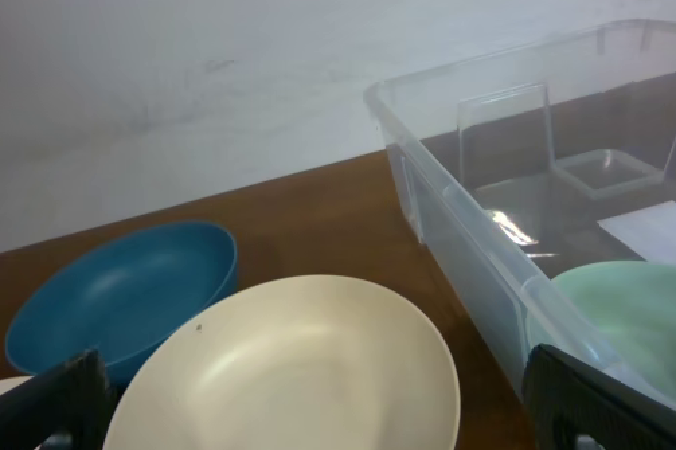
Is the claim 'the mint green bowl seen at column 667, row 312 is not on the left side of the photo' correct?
yes

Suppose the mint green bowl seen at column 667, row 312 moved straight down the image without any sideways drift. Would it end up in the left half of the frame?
no

